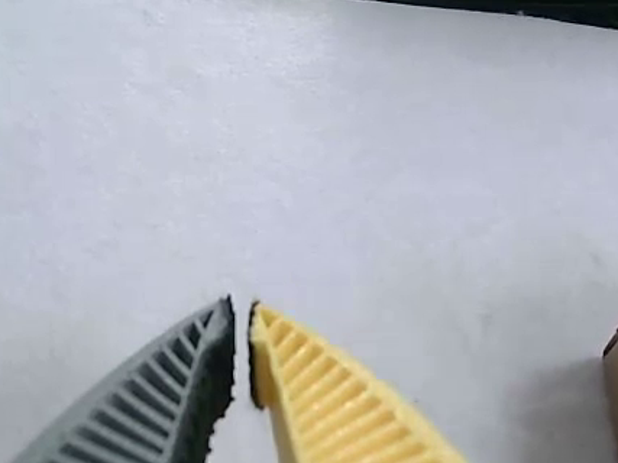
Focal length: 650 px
Is the surface at (x=3, y=352) farther from the camera than the surface at (x=130, y=62), or is it the other way around? Answer in JSON.
Answer: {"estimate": "surface at (x=130, y=62)"}
I'm trying to figure out if the surface at (x=123, y=117) or the surface at (x=569, y=256) is closer to the camera. Which? Answer in JSON.
Answer: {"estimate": "surface at (x=569, y=256)"}
Of the surface at (x=5, y=385) and the surface at (x=139, y=207), which sits deeper in the scene? Answer in JSON.
Answer: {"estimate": "surface at (x=139, y=207)"}
How far into the scene is the surface at (x=254, y=70), counting from the camera, in millimetres? Answer in JSON.
Answer: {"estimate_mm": 368}
Say how far the surface at (x=569, y=256) is from the surface at (x=130, y=62). Answer in millimetres. Answer in JSON.
Answer: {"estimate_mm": 252}
